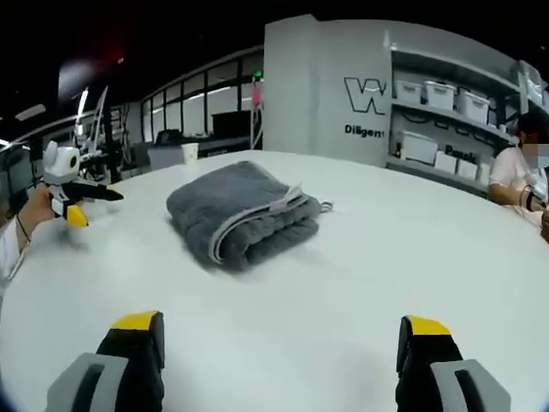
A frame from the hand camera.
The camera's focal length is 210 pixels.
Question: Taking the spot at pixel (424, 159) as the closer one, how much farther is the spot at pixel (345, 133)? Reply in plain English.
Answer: Something like 0.74 m.

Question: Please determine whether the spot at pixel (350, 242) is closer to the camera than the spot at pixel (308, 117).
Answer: Yes

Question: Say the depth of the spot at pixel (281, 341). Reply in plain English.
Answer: About 0.13 m from the camera.

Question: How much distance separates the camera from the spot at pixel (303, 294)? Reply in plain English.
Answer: Close to 0.18 m.

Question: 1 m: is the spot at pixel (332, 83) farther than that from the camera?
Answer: Yes

